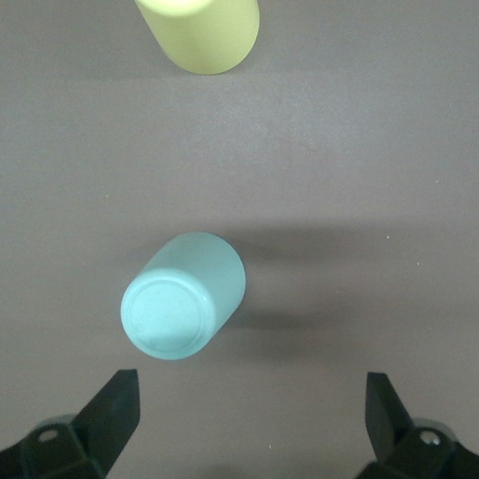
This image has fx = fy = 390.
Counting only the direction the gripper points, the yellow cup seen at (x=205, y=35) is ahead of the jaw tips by 8.2 cm.
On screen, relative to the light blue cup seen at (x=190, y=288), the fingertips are lower.
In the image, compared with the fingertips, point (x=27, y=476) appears lower.
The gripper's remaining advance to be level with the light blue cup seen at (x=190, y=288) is 5.8 cm.
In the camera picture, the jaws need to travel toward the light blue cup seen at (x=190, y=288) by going up.
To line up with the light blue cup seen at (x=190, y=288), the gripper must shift left.
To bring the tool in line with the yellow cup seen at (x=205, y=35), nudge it left.
